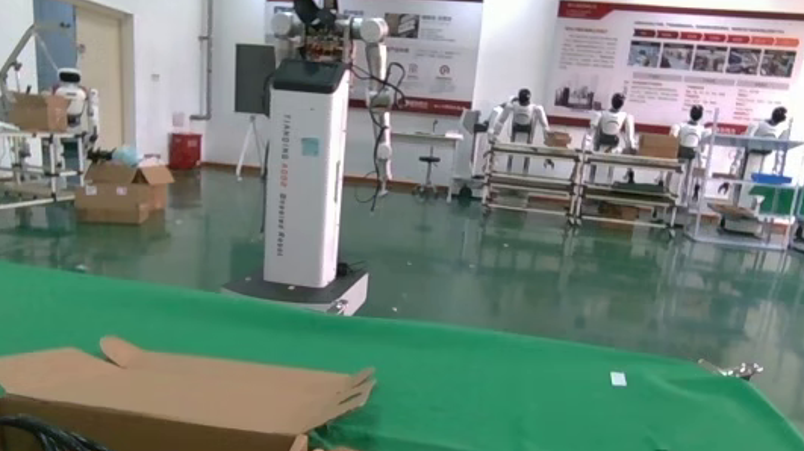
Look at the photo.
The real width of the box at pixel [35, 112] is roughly 0.28 m.
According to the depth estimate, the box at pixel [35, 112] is 4.68 m from the camera.
